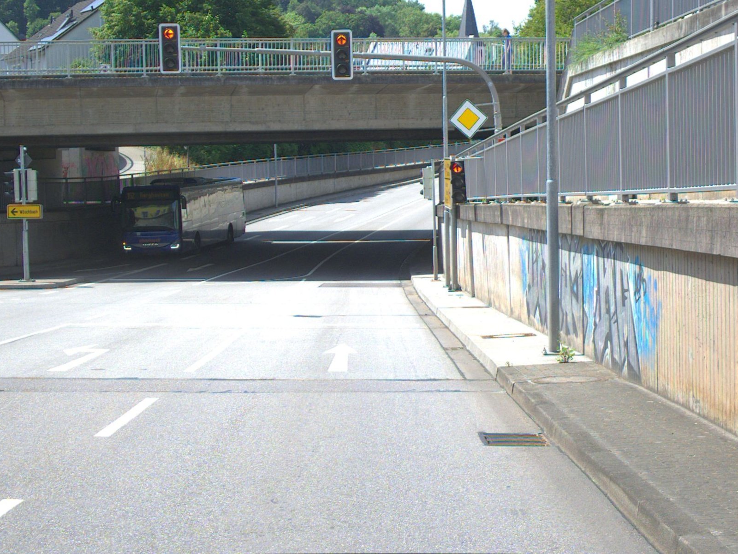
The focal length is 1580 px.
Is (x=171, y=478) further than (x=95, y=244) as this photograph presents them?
No

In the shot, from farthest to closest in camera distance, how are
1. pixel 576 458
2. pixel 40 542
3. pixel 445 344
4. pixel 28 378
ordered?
pixel 445 344 > pixel 28 378 > pixel 576 458 > pixel 40 542

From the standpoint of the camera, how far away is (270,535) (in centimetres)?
820

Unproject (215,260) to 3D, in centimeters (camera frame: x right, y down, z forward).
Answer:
(-599, -65, 6158)

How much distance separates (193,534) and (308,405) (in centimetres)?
645

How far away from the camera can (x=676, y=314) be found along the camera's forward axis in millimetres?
13261

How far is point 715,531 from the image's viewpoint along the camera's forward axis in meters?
7.64

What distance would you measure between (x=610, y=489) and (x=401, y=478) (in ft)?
4.67

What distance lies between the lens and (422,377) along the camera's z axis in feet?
58.9

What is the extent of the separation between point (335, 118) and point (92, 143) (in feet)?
44.2

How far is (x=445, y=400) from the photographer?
15318 mm

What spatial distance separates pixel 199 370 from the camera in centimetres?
1846

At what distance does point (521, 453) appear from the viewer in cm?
1159

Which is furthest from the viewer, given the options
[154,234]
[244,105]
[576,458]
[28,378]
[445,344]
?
[154,234]

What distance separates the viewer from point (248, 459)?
36.6 feet

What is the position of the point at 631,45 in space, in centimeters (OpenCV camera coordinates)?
(600, -523, 3602)

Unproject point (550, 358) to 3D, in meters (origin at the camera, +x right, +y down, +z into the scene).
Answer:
(2.10, 0.94, 18.29)

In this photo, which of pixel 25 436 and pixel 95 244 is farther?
pixel 95 244

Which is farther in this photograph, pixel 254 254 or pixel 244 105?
pixel 254 254

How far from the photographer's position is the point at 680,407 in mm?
13004

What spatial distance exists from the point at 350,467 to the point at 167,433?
8.31 feet

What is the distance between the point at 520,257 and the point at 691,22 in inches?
270

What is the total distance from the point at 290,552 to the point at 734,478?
2906mm
